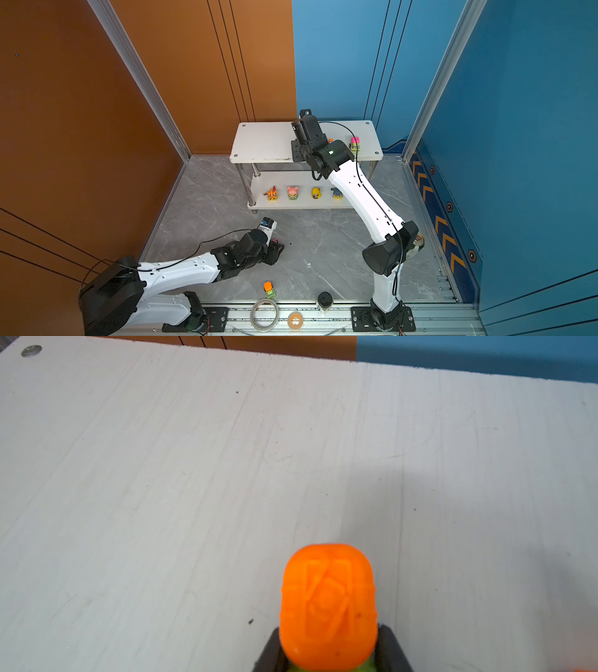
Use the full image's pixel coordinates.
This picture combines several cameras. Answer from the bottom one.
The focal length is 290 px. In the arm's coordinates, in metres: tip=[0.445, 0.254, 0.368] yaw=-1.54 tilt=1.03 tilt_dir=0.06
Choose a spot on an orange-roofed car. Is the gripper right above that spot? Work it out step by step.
Orange-roofed car: at (327, 599)
Where the gripper would land: (328, 642)
Error right in the image: about 0.001 m
Error up in the image: about 0.007 m
Image right, in the arm's axes = (cos(yaw), sin(yaw)) = (cos(-1.54), sin(-1.54)) = (0.031, -1.000)
Image up, in the arm's axes = (-sin(yaw), cos(yaw)) = (1.000, 0.031)
Move = error right * image right + error up * image up = 0.001 * (0.031, -1.000) + 0.007 * (1.000, 0.031) = (0.007, -0.001) m
Target = tip + move = (0.445, 0.254) + (0.007, -0.001) = (0.452, 0.253) m
Length of the move = sqrt(0.007^2 + (-0.001)^2) = 0.007 m
Lined up (within 0.02 m)? 0.007 < 0.02, so yes
